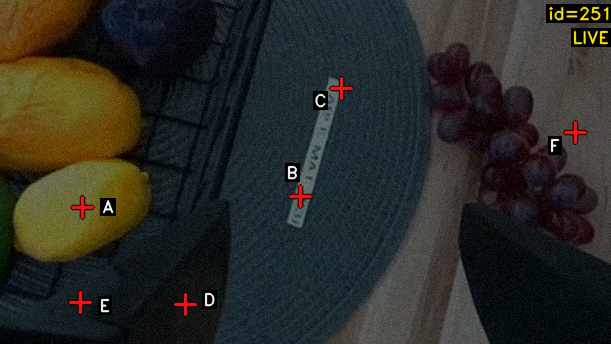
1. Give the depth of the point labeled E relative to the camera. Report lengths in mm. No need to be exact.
approximately 65 millimetres
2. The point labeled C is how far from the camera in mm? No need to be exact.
approximately 325 millimetres
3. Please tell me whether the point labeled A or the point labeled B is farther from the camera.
the point labeled B
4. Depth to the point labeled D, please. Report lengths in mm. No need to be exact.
approximately 78 millimetres
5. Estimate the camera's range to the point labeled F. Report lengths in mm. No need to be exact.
approximately 334 millimetres
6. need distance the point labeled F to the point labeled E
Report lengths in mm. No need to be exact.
approximately 343 millimetres
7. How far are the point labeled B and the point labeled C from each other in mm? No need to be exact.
approximately 76 millimetres
